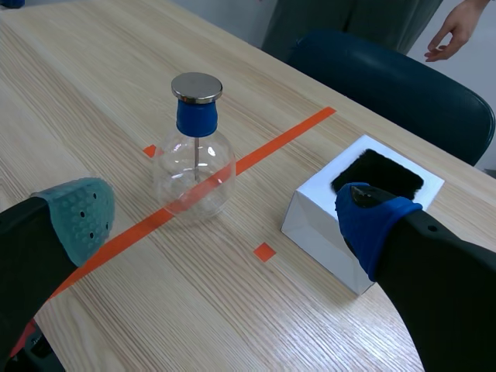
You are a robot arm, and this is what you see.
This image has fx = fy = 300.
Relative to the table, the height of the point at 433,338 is 23 cm.
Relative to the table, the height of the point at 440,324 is 24 cm.
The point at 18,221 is 23 cm above the table.
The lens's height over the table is 31 cm.
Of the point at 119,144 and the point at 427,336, the point at 119,144 is lower.
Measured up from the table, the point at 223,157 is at 8 cm.
